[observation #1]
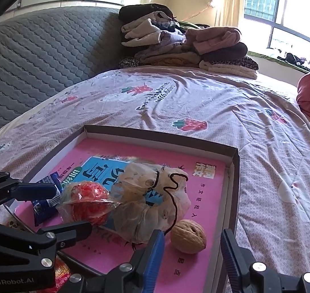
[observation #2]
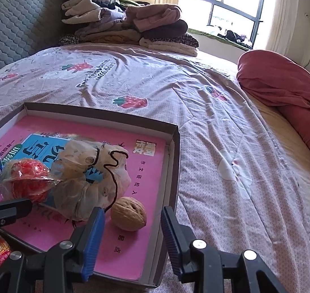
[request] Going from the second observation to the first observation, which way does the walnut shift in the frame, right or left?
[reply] right
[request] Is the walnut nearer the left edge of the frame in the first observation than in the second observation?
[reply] no
